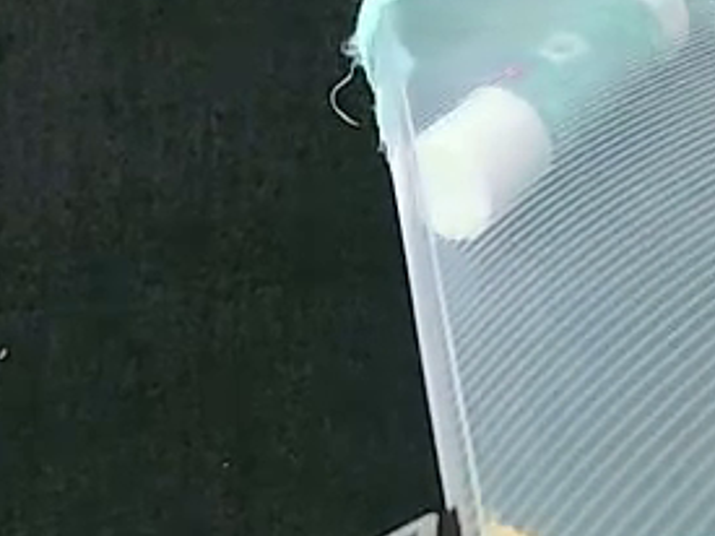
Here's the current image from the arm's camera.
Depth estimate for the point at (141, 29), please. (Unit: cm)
About 31 cm from the camera.
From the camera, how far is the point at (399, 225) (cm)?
Looks like 28 cm.
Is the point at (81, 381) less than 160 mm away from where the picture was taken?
No
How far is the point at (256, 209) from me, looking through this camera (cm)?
Its depth is about 29 cm.
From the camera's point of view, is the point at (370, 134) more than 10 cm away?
Yes
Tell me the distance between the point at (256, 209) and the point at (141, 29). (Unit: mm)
Estimated: 56 mm.
